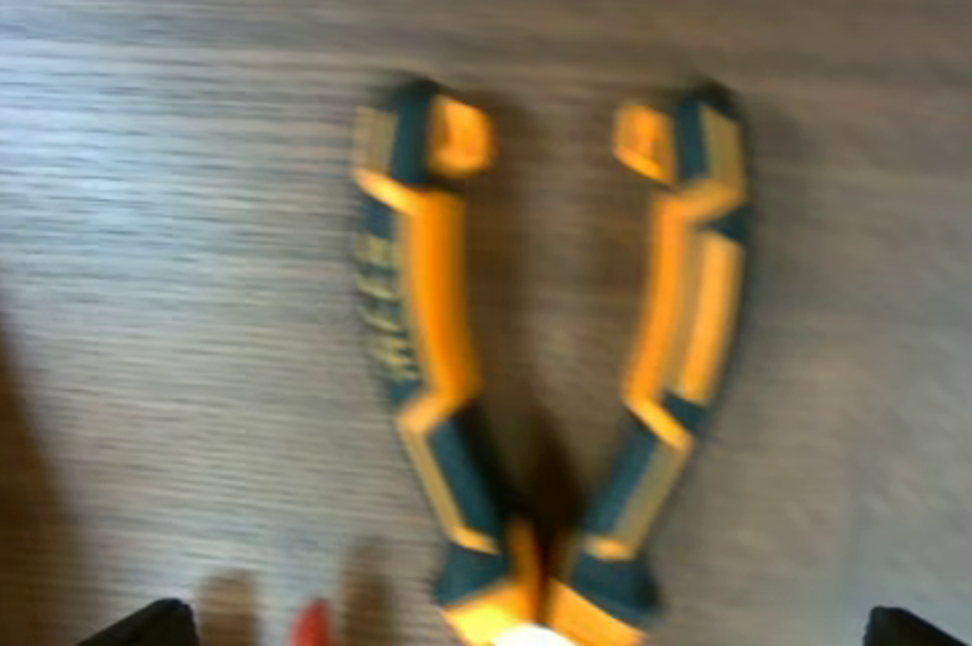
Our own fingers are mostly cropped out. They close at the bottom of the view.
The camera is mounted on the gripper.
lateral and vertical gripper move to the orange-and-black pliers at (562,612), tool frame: right 0.01 m, down 0.03 m
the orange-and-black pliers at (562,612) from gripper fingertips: 0.04 m
